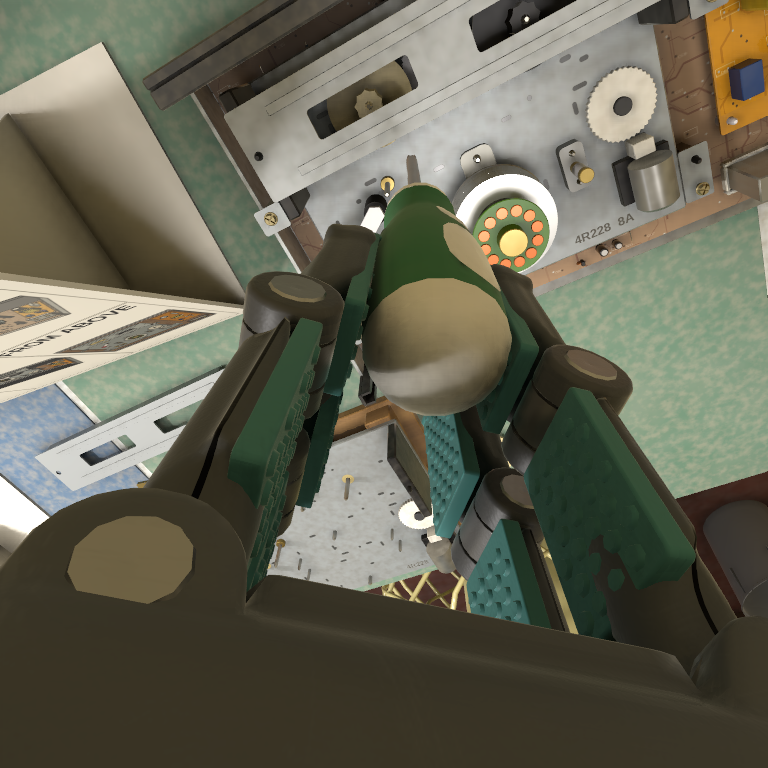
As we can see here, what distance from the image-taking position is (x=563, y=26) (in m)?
0.254

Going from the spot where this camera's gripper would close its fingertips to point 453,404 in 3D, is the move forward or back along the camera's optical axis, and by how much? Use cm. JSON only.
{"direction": "back", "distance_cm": 3.4}

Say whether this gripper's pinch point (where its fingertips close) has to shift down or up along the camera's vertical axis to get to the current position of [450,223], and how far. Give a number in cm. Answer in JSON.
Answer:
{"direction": "up", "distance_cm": 3.2}

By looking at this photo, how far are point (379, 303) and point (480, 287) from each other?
0.059ft

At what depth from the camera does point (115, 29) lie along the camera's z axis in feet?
1.075

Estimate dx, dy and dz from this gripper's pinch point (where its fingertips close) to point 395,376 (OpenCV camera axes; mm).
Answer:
(-3, 3, -36)

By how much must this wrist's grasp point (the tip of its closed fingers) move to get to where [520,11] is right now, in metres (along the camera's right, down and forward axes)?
(0.065, -0.186, 0.143)

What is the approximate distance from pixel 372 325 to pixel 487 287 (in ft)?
0.072

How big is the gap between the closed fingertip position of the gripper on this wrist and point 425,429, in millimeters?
27

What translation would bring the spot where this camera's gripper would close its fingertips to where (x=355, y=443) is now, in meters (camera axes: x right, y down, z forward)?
(-0.030, 0.055, 0.331)

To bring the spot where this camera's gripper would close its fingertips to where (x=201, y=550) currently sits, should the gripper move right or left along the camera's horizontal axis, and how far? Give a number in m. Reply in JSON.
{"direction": "left", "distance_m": 0.019}

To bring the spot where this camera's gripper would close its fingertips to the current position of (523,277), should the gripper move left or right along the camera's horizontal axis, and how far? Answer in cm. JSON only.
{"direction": "right", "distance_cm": 2.8}

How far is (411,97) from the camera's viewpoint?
0.895ft

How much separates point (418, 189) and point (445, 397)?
0.295ft

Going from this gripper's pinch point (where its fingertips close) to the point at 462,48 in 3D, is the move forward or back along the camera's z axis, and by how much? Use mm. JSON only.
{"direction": "forward", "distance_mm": 132}

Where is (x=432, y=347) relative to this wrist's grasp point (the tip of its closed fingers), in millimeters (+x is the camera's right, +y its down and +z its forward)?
(3, -2, -41)

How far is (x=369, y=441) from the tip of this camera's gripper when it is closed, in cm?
33.5

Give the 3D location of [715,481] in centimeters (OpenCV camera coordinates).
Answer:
(32.5, 9.6, 52.3)

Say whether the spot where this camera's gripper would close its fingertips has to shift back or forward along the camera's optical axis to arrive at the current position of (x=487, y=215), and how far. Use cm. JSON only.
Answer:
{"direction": "forward", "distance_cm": 17.0}

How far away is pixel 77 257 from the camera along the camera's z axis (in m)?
0.372
